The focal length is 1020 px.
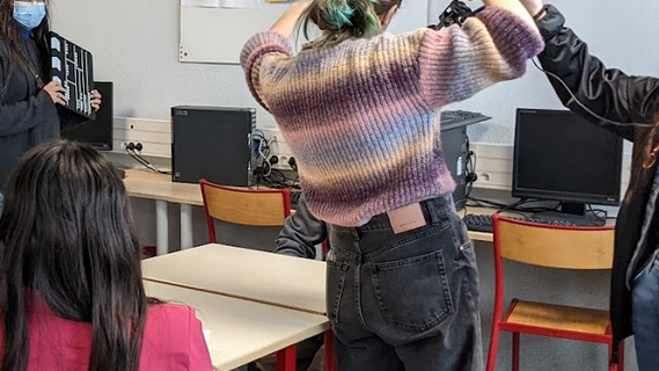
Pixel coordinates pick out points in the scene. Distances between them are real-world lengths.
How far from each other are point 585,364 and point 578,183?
2.36 feet

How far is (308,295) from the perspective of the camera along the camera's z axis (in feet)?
8.46

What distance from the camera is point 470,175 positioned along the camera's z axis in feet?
13.0

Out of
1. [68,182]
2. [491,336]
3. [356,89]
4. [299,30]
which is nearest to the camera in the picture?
[68,182]

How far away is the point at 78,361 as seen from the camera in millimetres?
1471

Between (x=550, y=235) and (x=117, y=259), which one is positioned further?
(x=550, y=235)

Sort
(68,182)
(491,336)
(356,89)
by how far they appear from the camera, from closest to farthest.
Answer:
(68,182), (356,89), (491,336)

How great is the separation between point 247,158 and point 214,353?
88.9 inches

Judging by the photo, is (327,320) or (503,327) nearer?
(327,320)

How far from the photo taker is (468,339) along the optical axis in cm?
215

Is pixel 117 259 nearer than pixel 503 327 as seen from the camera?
Yes

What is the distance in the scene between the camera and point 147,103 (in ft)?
15.9

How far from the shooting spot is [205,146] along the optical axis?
4368mm

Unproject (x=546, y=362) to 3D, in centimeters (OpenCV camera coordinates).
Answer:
(82, 68, 413)

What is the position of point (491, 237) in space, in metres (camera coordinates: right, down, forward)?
(0.54, 0.17, 3.60)

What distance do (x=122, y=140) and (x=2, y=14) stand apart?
1.51 metres

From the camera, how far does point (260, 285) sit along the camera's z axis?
2649 mm

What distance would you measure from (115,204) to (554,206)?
2.69 meters

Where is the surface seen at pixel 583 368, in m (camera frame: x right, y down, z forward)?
(0.94, 0.68, 4.05)

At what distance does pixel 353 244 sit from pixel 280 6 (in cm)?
241

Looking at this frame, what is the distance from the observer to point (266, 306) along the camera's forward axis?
245 centimetres

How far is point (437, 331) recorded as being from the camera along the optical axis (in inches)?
83.3

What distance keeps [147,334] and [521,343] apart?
9.41ft
